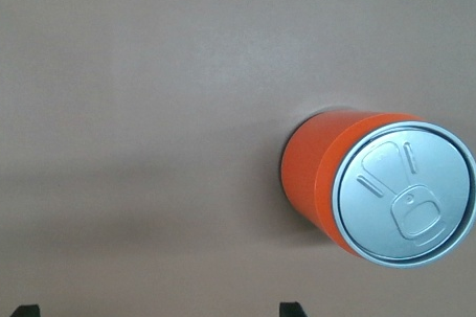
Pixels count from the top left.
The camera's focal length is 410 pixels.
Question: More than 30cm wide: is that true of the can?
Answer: No.

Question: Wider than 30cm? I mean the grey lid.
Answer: No.

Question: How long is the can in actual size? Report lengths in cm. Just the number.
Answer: 25

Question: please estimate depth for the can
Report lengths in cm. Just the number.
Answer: 44

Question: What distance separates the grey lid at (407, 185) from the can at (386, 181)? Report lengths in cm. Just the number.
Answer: 2

